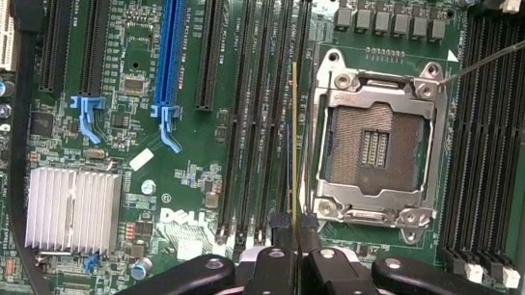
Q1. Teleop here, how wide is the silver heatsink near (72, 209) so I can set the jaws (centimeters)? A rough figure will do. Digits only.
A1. 5

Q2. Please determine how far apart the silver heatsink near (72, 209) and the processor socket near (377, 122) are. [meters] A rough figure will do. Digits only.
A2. 0.17

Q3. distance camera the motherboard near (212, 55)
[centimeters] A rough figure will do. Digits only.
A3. 20

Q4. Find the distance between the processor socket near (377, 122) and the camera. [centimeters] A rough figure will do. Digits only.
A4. 21

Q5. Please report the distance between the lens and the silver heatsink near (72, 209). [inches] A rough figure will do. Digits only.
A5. 8

